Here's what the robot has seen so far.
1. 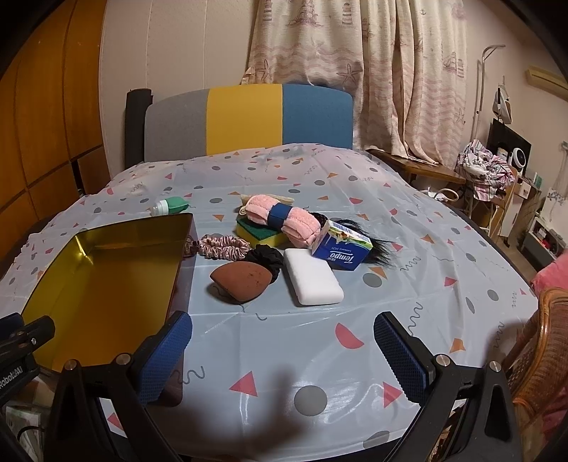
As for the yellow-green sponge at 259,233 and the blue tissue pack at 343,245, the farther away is the yellow-green sponge.
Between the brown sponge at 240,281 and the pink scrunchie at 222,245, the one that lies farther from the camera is the pink scrunchie.
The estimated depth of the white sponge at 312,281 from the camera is 10.4 inches.
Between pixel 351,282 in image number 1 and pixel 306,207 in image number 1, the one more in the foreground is pixel 351,282 in image number 1.
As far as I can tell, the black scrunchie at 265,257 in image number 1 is 10.7 inches from the camera.
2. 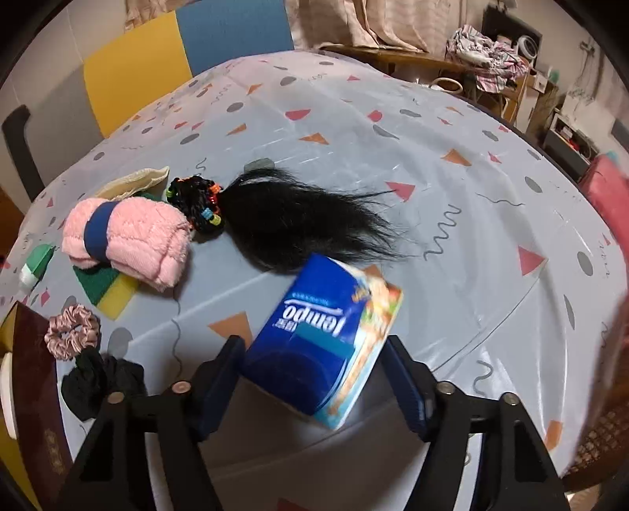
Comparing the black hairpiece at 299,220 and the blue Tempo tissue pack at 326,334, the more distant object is the black hairpiece.
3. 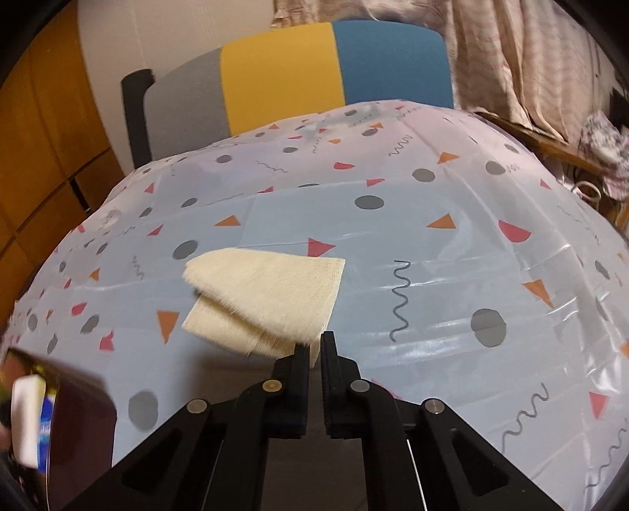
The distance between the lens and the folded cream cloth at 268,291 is 5.5 inches.
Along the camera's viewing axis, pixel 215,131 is 26.2 inches out.
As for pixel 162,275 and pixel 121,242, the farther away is pixel 121,242.
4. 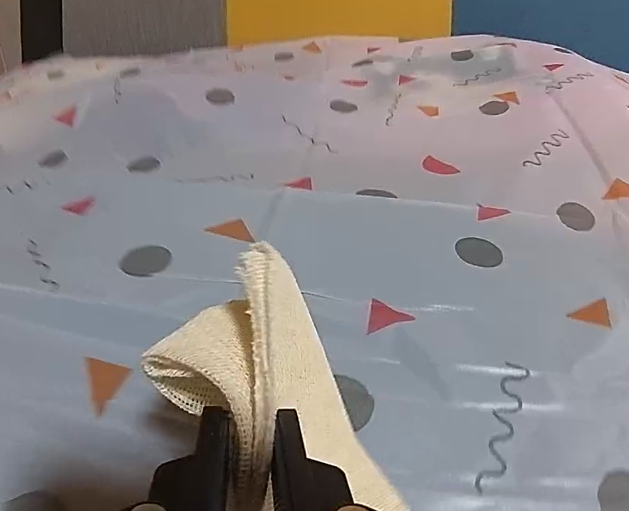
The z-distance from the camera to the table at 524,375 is 8.4 inches.
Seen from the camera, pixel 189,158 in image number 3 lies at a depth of 16.6 inches.
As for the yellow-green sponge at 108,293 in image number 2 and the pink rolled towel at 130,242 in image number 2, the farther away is the yellow-green sponge.
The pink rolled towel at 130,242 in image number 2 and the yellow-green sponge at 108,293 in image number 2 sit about 2.3 inches from each other.
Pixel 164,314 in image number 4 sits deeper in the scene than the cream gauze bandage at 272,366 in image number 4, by 4.2 inches.
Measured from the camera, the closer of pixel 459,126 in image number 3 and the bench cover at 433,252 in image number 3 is the bench cover at 433,252 in image number 3.
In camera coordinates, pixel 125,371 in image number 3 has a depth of 5.3 inches.
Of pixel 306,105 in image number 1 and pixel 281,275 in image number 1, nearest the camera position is pixel 281,275 in image number 1.
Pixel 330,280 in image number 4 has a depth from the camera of 10.3 inches.
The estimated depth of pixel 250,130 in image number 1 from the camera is 37.1 inches.
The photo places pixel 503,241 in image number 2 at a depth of 5.8 inches.
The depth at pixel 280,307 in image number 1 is 9.9 inches.
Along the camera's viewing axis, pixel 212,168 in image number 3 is 15.3 inches out.
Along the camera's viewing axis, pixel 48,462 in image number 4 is 6.4 inches out.
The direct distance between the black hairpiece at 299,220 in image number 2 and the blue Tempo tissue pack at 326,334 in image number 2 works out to 2.7 inches.
